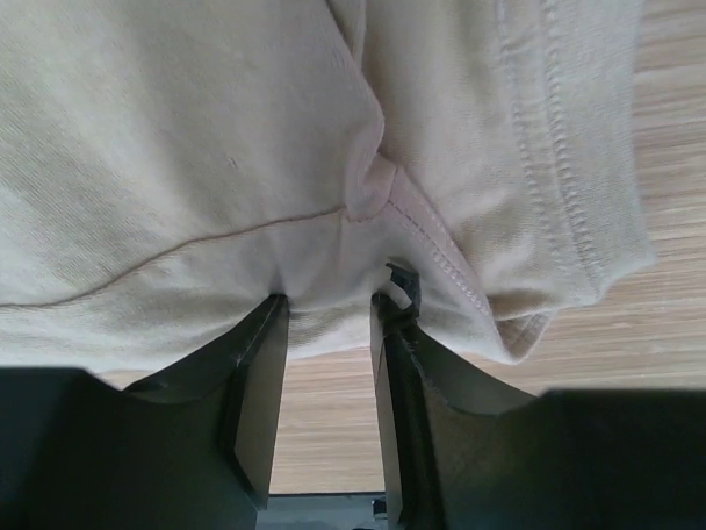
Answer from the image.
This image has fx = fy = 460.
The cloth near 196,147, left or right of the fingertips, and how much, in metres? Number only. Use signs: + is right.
-0.030

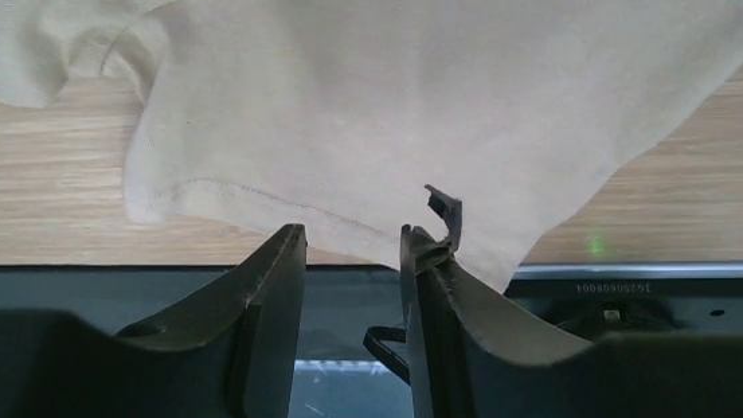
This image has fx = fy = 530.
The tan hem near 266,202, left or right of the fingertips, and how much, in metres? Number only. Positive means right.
-0.039

